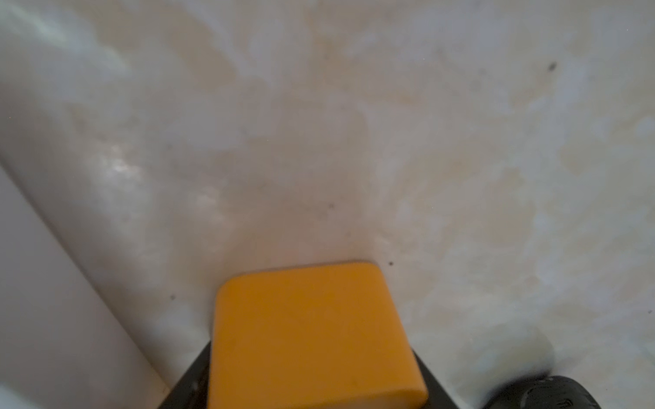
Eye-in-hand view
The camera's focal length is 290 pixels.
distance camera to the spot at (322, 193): 6.8cm
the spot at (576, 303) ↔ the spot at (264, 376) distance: 14.4cm
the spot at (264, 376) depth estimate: 6.2cm
